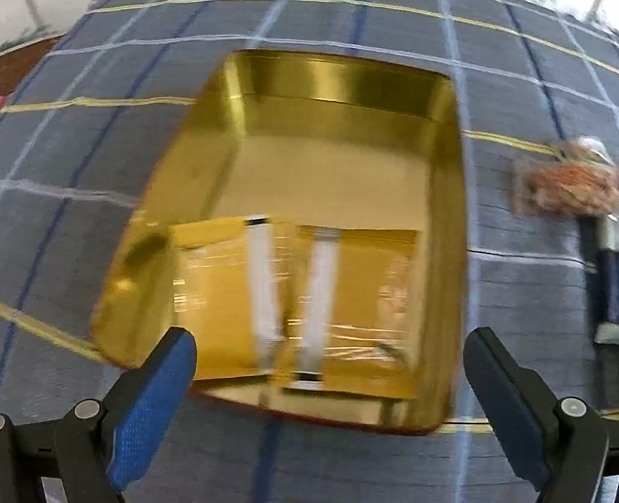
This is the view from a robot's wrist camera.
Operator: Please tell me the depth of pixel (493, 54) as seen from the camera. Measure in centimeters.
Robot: About 32.7 centimeters
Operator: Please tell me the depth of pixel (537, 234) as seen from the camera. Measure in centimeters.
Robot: About 22.7 centimeters
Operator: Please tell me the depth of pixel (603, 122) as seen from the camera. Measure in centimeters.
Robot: About 28.3 centimeters
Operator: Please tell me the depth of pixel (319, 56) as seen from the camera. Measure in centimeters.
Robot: About 24.7 centimeters
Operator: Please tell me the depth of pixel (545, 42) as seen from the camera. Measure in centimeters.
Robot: About 35.0 centimeters
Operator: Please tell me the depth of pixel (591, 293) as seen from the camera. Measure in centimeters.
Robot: About 20.4 centimeters
